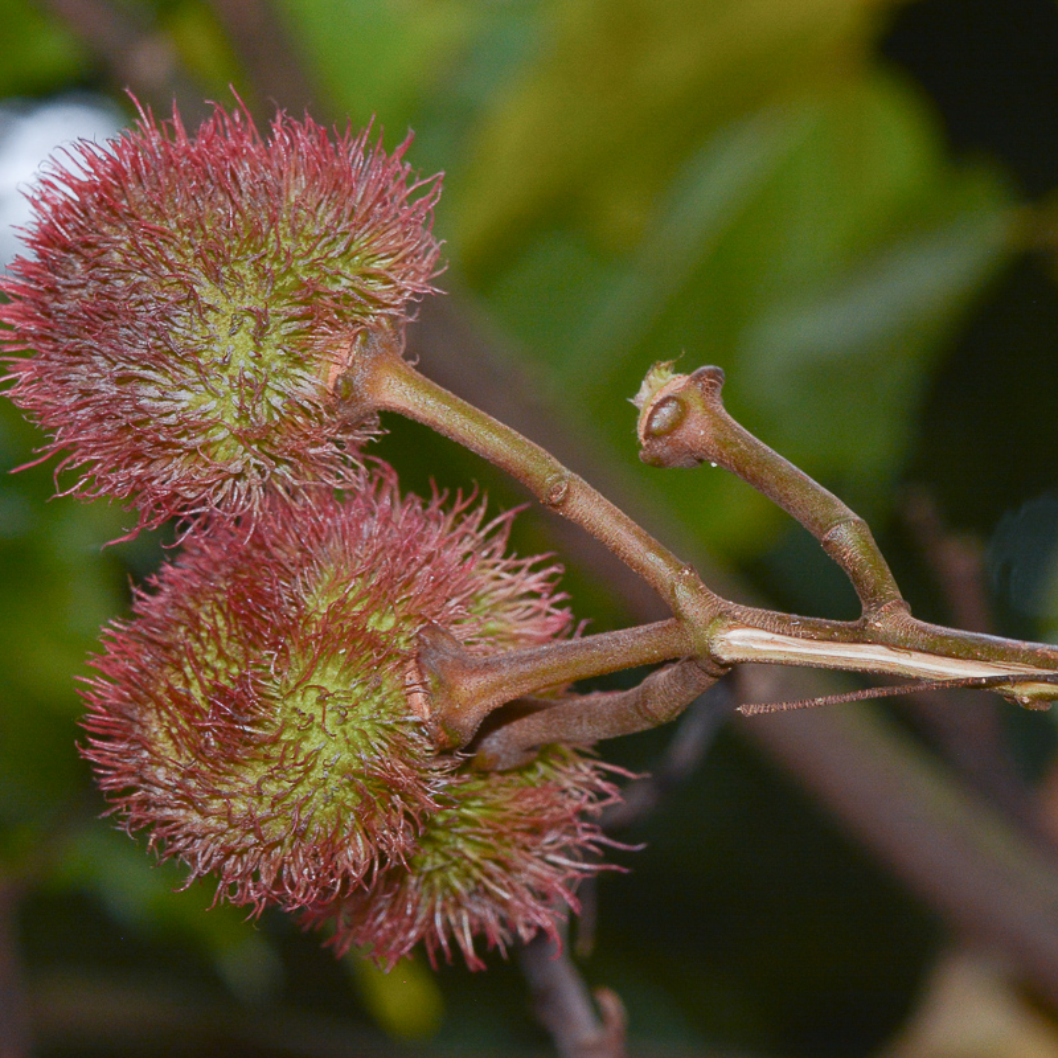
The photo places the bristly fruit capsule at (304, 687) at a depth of 6.9 inches.
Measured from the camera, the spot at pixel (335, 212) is 6.9 inches away.
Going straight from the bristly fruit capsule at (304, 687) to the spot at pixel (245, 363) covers 1.1 inches.
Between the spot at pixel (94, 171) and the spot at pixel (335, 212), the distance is 0.8 inches.
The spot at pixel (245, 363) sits 6.8 inches from the camera.
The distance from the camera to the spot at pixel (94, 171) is 6.8 inches.
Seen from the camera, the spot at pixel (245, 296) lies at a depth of 6.8 inches.
